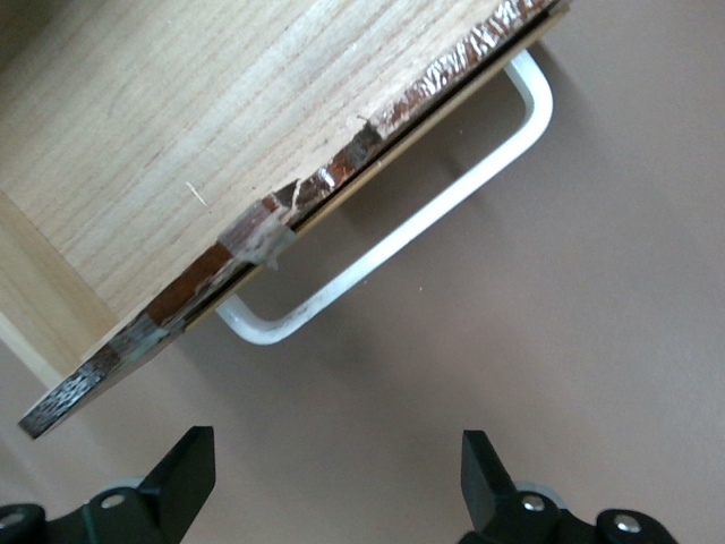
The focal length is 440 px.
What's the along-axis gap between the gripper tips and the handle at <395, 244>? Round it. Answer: About 4 centimetres, forward only.
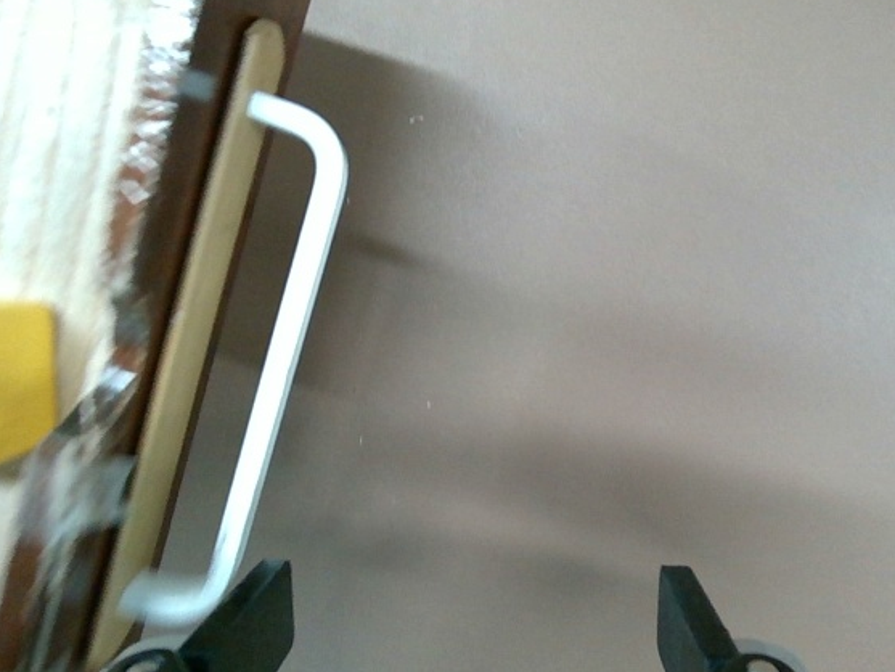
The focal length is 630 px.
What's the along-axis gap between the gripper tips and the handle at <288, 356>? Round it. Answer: About 4 centimetres, forward only.
